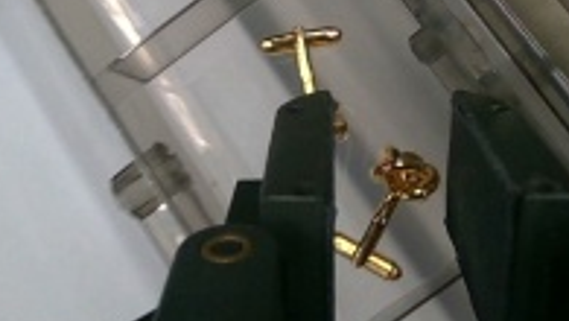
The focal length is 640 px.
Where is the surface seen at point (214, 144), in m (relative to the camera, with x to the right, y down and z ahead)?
(-0.023, -0.006, 0.213)

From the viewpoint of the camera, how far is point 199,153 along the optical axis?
21.3cm

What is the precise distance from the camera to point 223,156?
21.2 centimetres

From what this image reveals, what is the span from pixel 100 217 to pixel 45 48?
0.204 feet

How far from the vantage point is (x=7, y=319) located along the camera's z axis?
22.2 centimetres

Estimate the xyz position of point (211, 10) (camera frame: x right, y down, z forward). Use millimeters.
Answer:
(-15, -31, 128)

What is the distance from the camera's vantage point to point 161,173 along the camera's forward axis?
122 millimetres

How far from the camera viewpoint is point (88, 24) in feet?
0.44

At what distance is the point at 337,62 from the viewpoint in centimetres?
20.6

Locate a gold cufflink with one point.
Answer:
(386, 205)

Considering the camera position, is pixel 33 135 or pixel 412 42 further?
pixel 33 135

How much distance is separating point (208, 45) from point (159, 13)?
21 millimetres

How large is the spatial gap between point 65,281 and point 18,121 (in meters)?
0.06

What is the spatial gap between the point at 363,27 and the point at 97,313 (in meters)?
0.13

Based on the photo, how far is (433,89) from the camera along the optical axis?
200 mm

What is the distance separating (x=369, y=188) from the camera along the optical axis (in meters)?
0.20

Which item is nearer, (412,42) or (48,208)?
(412,42)
